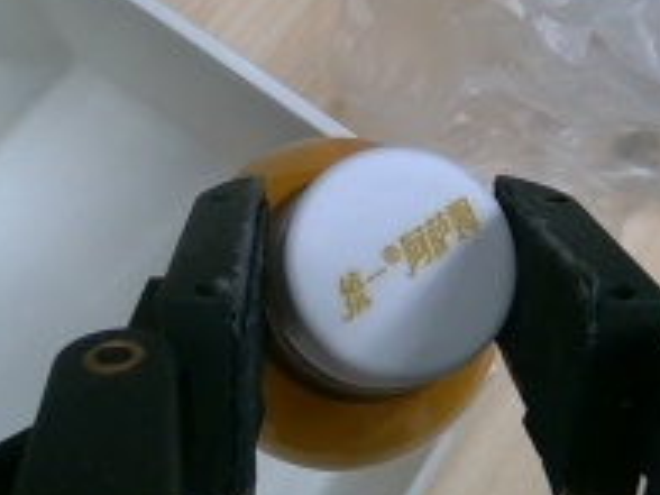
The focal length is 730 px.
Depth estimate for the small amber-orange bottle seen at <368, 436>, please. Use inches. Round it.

4 inches or so.

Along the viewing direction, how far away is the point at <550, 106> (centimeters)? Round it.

Roughly 22 centimeters.

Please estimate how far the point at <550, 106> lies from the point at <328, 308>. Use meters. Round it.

About 0.16 meters, straight-line.

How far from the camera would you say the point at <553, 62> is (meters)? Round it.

Looks like 0.20 meters.

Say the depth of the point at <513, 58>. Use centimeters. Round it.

Its depth is about 21 centimeters.

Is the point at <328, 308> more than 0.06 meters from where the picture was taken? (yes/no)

Yes

